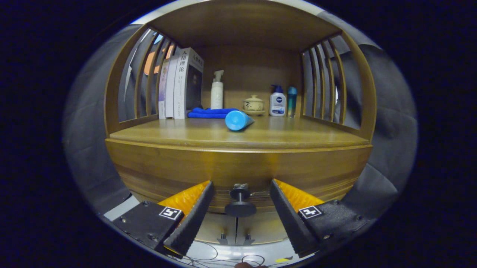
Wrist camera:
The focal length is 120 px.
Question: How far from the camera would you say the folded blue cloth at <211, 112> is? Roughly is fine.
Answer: 33 centimetres

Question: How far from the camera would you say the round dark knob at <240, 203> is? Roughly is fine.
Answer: 10 centimetres

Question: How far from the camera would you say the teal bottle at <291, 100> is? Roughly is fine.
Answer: 44 centimetres

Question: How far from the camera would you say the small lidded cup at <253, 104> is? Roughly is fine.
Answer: 39 centimetres

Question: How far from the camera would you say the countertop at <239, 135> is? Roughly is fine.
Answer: 15 centimetres

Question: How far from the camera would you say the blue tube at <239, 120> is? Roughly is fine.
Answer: 17 centimetres

